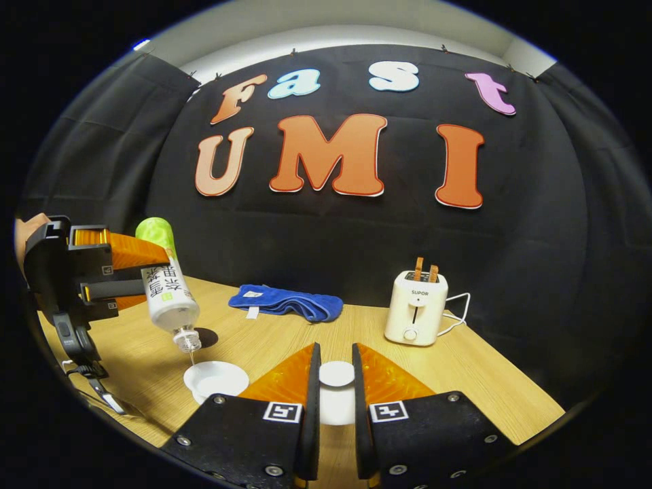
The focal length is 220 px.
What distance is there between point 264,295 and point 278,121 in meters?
0.690

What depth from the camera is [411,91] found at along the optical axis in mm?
518

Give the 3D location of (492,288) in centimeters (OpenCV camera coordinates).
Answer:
(50.6, 15.1, 50.6)

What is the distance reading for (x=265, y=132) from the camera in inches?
26.24

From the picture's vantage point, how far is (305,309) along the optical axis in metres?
0.558

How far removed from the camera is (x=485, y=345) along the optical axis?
0.348 metres

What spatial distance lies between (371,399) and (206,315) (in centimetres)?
56.7

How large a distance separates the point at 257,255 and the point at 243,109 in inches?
27.65

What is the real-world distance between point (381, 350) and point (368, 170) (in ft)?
1.735

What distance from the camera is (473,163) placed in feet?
1.574

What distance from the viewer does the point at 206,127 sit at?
746 millimetres

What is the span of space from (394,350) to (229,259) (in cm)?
63.5

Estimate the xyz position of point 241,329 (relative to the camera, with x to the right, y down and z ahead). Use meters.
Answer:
(-0.206, 0.229, 0.460)

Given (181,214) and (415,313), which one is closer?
(415,313)

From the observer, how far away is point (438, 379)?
0.266m

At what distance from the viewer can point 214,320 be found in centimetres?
48.5

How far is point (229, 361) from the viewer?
0.317m

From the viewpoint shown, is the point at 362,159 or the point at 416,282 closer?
the point at 416,282

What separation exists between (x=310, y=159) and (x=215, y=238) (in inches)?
18.37

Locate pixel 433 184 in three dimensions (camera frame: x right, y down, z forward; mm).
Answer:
(299, -193, 535)

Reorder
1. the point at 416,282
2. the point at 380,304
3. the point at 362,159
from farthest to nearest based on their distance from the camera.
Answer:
1. the point at 380,304
2. the point at 362,159
3. the point at 416,282

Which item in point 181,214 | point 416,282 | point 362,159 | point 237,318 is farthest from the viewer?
point 181,214

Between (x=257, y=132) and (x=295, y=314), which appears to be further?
(x=257, y=132)
